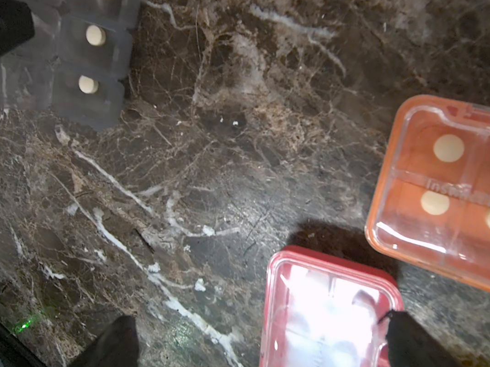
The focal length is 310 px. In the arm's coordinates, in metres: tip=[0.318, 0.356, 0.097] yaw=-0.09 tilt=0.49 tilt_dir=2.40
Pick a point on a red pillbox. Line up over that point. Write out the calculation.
Red pillbox: at (328, 338)
Where the gripper would land: (322, 227)
Error right in the picture ≈ 0.008 m
Error up in the picture ≈ -0.049 m
Picture right, in the arm's axes = (cos(yaw), sin(yaw)) = (cos(-0.09), sin(-0.09)) = (0.996, -0.090)
Picture up, in the arm's axes = (-sin(yaw), cos(yaw)) = (0.090, 0.996)
Move = error right × picture right + error up × picture up = 0.008 × (0.996, -0.090) + (-0.049) × (0.090, 0.996) = (0.004, -0.050) m
Target = tip + move = (0.318, 0.356) + (0.004, -0.050) = (0.322, 0.306) m
Distance to move = √(0.004² + (-0.050)²) = 0.050 m
Lined up already (within 0.02 m)? 0.050 ≥ 0.02, so no
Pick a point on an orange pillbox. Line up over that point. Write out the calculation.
Orange pillbox: at (486, 196)
Where the gripper would land: (322, 227)
Error right in the picture ≈ 0.070 m
Error up in the picture ≈ 0.029 m
Picture right, in the arm's axes = (cos(yaw), sin(yaw)) = (cos(-0.09), sin(-0.09)) = (0.996, -0.090)
Picture up, in the arm's axes = (-sin(yaw), cos(yaw)) = (0.090, 0.996)
Move = error right × picture right + error up × picture up = 0.070 × (0.996, -0.090) + 0.029 × (0.090, 0.996) = (0.072, 0.023) m
Target = tip + move = (0.318, 0.356) + (0.072, 0.023) = (0.390, 0.379) m
Distance to move = √(0.072² + 0.023²) = 0.076 m
Lined up already (within 0.02 m)? 0.076 ≥ 0.02, so no
